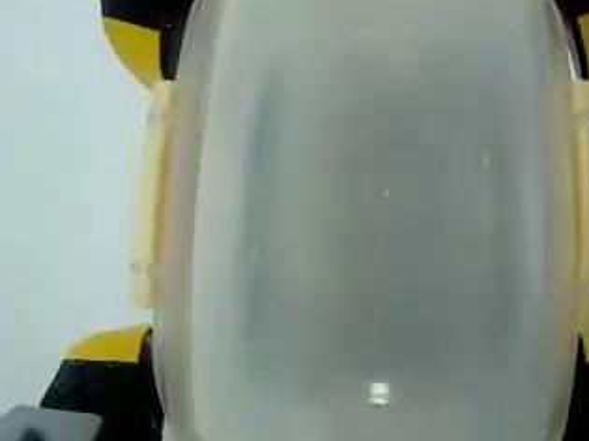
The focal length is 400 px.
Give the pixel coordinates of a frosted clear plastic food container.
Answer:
(371,219)

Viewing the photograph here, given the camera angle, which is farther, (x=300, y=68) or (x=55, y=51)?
(x=55, y=51)

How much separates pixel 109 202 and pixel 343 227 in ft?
0.423

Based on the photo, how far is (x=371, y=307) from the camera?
0.463 feet

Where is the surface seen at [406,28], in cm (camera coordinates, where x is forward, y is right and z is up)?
(13.1, 4.0, 7.1)

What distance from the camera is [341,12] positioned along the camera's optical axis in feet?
0.443

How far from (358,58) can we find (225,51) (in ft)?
0.177

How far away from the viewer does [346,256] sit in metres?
0.143

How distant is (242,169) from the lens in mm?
149

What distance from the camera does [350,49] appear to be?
137mm

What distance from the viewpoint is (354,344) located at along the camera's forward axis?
0.143 m

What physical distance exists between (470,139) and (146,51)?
114 mm

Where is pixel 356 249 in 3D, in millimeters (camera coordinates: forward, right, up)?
(142, 22, -11)

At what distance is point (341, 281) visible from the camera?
0.143 m

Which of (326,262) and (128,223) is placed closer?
(326,262)

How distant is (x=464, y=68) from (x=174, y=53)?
10.2cm

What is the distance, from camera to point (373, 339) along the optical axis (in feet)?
0.463

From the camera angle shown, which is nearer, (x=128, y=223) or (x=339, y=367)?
(x=339, y=367)
